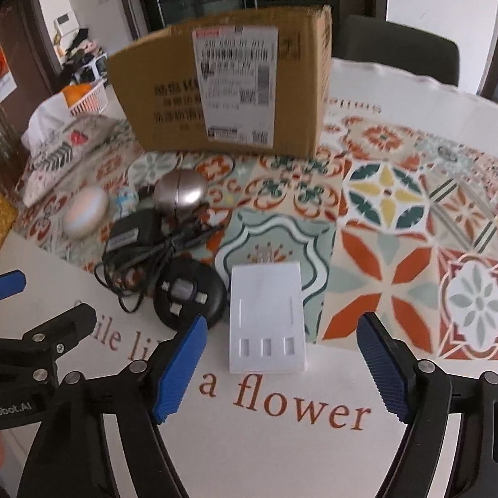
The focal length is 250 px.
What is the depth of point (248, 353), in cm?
14.6
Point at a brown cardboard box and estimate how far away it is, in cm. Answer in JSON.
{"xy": [153, 75], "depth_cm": 18.0}
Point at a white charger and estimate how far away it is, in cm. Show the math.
Location: (268, 316)
Endpoints: (230, 319), (304, 316)
Size in pixels = √((304 − 230)² + (319 − 316)²) = 74 px
Real size ≈ 4.8 cm
Distance from the camera = focal length × real size / size in pixels = 250 × 4.8 / 74 = 16.2 cm
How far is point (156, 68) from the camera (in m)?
0.17
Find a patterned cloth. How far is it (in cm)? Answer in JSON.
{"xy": [472, 259], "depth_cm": 18.2}
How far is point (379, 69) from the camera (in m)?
0.41
